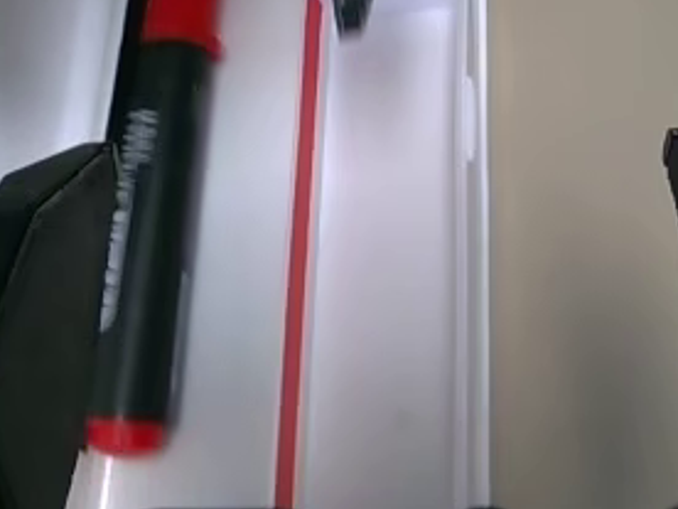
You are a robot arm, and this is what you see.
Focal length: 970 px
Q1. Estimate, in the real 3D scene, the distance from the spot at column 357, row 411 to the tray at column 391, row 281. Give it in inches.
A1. 1.1 in

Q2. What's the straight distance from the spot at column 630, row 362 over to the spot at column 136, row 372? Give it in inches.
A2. 3.8 in

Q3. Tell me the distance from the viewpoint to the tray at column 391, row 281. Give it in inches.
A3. 7.9 in

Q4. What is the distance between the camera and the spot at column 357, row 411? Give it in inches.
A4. 7.6 in

